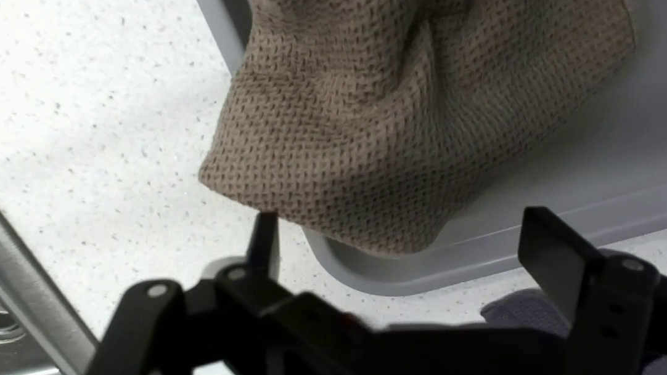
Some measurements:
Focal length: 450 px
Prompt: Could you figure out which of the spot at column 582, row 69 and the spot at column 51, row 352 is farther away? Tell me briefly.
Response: The more distant is the spot at column 51, row 352.

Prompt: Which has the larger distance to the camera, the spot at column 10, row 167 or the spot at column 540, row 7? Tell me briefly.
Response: The spot at column 10, row 167, by depth.

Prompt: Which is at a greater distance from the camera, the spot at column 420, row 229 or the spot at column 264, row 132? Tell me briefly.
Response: The spot at column 420, row 229 is more distant.

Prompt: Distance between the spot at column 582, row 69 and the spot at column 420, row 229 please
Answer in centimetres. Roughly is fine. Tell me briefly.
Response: My estimate is 11 centimetres.

